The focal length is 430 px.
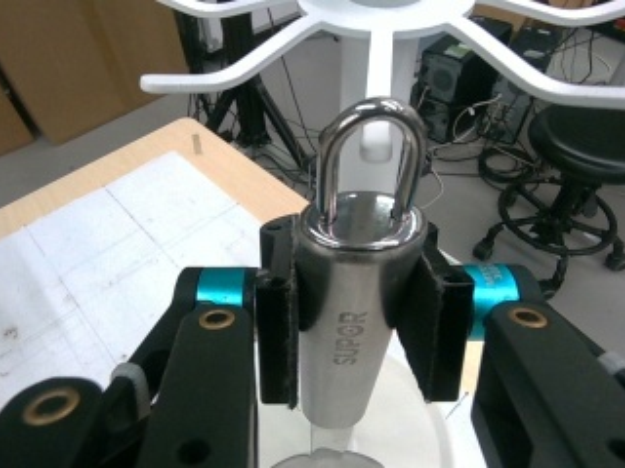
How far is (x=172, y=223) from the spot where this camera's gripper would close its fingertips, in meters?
0.555

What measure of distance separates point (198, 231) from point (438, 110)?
1.361m

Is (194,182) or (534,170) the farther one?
(534,170)

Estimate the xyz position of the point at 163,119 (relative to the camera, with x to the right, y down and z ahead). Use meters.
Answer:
(-0.695, -0.531, 1.952)

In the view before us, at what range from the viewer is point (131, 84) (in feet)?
6.457

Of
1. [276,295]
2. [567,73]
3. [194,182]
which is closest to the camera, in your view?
[276,295]

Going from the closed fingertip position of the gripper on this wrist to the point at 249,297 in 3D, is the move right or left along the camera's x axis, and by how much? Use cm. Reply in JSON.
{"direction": "left", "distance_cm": 1.8}

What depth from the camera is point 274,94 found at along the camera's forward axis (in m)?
2.117

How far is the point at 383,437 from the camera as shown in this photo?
1.343ft

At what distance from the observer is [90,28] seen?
5.628 ft

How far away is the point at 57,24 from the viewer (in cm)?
162.3

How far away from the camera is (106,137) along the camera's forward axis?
187.1 cm

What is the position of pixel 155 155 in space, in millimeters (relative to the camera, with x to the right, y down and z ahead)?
(-281, -141, 750)

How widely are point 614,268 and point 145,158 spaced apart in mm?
1399

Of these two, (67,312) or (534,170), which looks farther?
(534,170)

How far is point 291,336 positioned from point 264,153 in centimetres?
173.8

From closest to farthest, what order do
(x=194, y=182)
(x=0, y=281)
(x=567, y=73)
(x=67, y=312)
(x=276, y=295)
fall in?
(x=276, y=295)
(x=67, y=312)
(x=0, y=281)
(x=194, y=182)
(x=567, y=73)

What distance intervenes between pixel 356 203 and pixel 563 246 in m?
1.345

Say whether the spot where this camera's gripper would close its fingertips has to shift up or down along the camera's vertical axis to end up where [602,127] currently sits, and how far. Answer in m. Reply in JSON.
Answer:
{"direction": "up", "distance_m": 0.275}

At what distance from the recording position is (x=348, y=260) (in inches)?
3.24

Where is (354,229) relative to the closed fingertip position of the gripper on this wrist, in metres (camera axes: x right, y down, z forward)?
(0.003, -0.007, -0.027)

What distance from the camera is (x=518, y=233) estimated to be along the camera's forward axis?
127.6 cm

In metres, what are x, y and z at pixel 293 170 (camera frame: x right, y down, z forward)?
(-0.075, -0.252, 1.692)

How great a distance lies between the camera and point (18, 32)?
1543mm

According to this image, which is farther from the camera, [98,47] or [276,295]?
[98,47]

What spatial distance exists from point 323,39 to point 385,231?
2.645 meters

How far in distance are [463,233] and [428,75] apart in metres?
0.631
